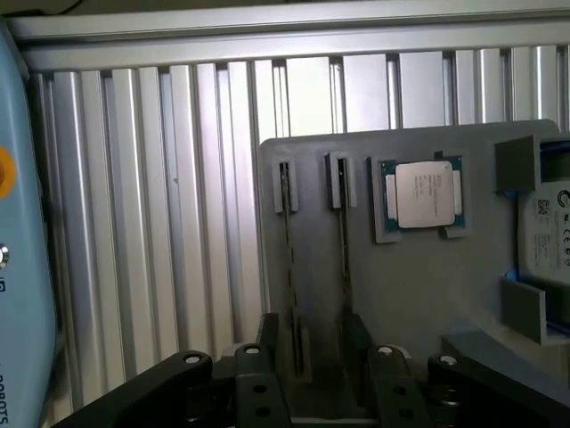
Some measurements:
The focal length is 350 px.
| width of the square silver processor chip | 38 mm |
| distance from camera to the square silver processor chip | 226 mm |
